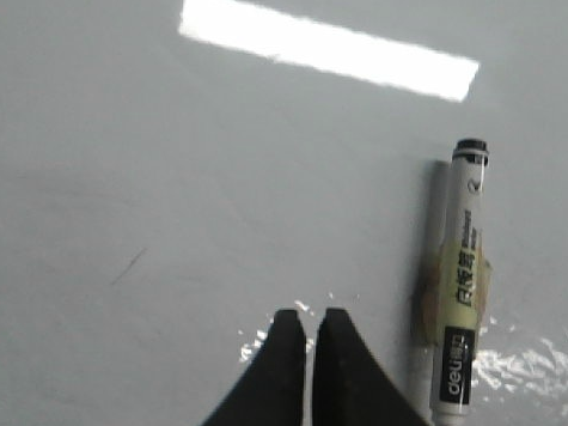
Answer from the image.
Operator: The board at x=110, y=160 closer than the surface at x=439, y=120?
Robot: yep
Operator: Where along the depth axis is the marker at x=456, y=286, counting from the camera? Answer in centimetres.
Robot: 24 cm
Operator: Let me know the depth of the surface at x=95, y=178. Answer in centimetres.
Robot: 21 cm
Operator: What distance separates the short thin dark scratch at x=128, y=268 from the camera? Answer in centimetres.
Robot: 21 cm
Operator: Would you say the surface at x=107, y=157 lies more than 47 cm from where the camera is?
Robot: nope
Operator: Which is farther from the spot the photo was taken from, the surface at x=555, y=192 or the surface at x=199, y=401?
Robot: the surface at x=555, y=192
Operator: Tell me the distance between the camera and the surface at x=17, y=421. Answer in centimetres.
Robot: 20 cm
